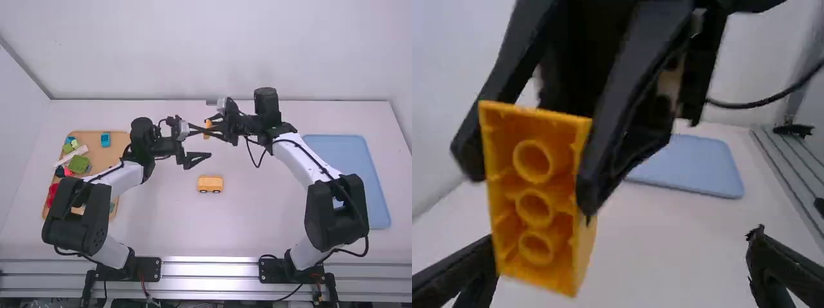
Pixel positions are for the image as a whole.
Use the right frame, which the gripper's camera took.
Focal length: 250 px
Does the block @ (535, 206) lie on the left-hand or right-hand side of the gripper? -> left
